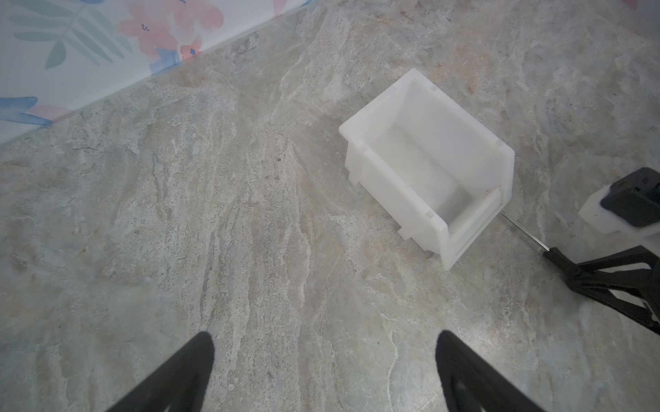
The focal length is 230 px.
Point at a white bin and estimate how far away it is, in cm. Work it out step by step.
Location: (393, 192)
Opposite edges: (362, 108), (490, 222)
Size in pixels = sqrt((490 - 362)**2 + (222 - 108)**2) = 171 px
Real size ~ 19.3 cm
Depth = focal length * real size / size in pixels = 230 * 19.3 / 171 = 26.0 cm
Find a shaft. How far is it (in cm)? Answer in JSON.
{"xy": [524, 230], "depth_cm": 28.2}
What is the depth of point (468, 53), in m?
0.358
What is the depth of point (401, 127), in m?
0.306
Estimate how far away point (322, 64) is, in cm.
35.4
